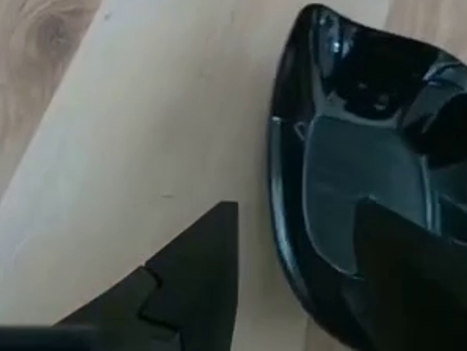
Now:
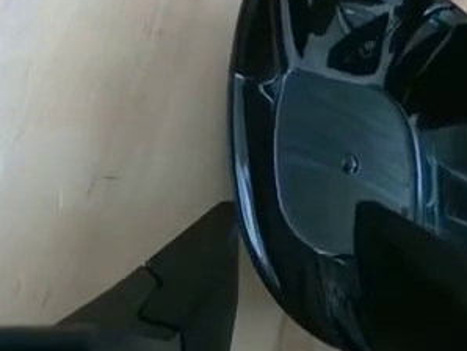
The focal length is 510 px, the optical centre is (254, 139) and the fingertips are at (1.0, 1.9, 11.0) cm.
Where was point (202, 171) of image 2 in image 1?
[244, 195]
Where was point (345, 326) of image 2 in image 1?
[367, 333]
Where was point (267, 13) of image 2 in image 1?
[299, 69]
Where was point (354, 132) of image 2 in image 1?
[373, 167]
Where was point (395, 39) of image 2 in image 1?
[408, 92]
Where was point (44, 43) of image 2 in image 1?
[116, 85]
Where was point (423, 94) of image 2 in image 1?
[431, 138]
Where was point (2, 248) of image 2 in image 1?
[83, 251]
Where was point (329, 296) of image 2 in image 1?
[349, 307]
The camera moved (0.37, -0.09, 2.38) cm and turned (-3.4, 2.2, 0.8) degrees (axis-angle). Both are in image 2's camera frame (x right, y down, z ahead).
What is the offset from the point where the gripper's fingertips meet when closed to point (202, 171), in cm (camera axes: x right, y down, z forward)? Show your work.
Same point in image 1: (244, 195)
Lens distortion: small
Corrected for the turn = (244, 195) rotated by (3.4, -2.2, -0.8) degrees = (225, 165)
Parallax in x = 225 − 202 = 23 px
Pixels from centre = 225 − 254 = -29 px
Depth = (focal length × move right − pixels from centre × move ahead) ÷ parallax = (510 × 0.37 − (-29) × 2.38) ÷ 23 = (188.7 − (-69.02)) ÷ 23 = 257.72 ÷ 23 = 11.2 cm
Right of the camera = (x − centre x) × depth ÷ focal length = (202 − 254) × 11.2 ÷ 510 = -1.1 cm
Down from the camera = (y − centre y) × depth ÷ focal length = (171 − 139) × 11.2 ÷ 510 = 0.7 cm
Offset = (right, down, depth) − fingertips = (-1.1, 0.7, 11.2) − (1.0, 1.9, 11.0) = (-2.1, -1.2, 0.2) cm
Between the fingers? maybe
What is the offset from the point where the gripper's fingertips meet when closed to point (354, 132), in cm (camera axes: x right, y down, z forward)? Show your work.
Same point in image 1: (373, 167)
Lens distortion: small
Corrected for the turn = (373, 167) rotated by (3.4, -2.2, -0.8) degrees = (353, 135)
Parallax in y = 135 − 132 = 3 px, too small to triangulate
Depth by eye ≈ 12.9 cm
Right of the camera = (x − centre x) × depth ÷ focal length = (354 − 254) × 12.9 ÷ 510 = 2.5 cm
Down from the camera = (y − centre y) × depth ÷ focal length = (132 − 139) × 12.9 ÷ 510 = -0.2 cm
Offset = (right, down, depth) − fingertips = (2.5, -0.2, 12.9) − (1.0, 1.9, 11.0) = (1.5, -2.1, 1.9) cm
Between the fingers? no
